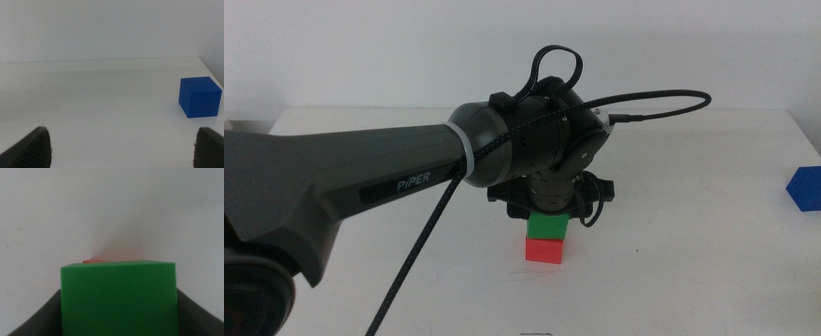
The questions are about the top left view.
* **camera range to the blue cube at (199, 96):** 14.9 inches.
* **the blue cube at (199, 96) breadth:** 2.7 inches.
